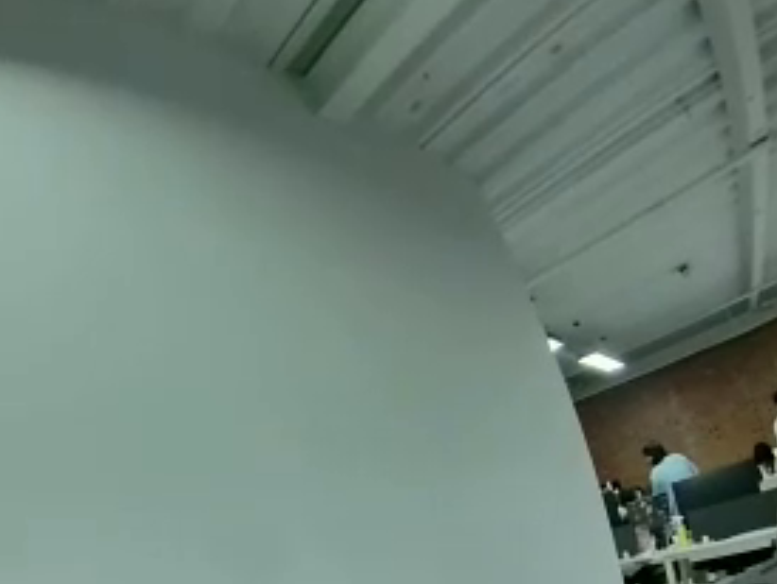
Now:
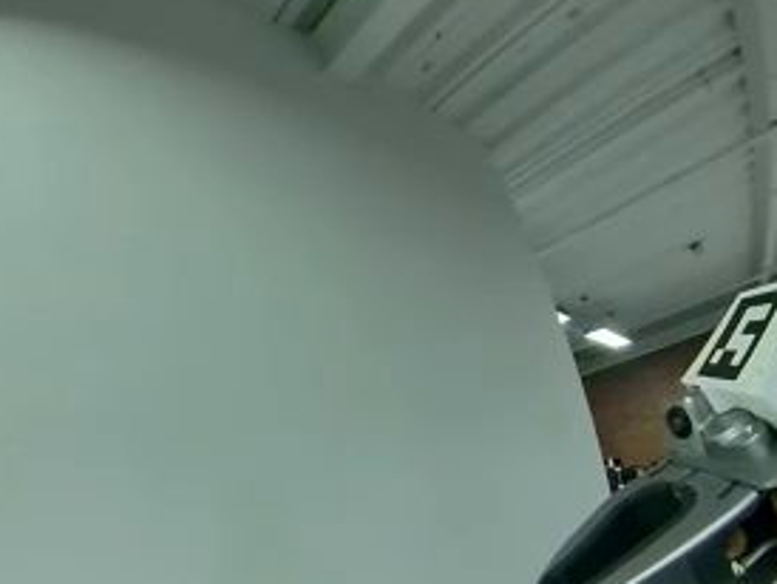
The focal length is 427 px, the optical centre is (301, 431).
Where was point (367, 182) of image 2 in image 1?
[360, 221]
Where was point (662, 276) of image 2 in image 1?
[652, 299]
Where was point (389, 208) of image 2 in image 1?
[382, 245]
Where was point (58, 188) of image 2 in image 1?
[67, 230]
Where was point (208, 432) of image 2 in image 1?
[211, 464]
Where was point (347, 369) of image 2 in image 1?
[343, 402]
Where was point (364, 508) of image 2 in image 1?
[362, 536]
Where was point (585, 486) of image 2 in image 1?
[581, 510]
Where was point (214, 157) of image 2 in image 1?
[214, 200]
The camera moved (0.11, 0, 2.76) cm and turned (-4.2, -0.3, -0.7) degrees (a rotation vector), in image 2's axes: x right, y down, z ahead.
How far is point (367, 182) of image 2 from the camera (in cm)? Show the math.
Match in image 1: (360, 221)
Lens distortion: too large to triangulate
Estimated depth ≈ 102.8 cm
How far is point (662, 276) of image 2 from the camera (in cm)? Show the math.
Match in image 1: (652, 299)
Lens distortion: too large to triangulate
Estimated depth ≈ 358.7 cm
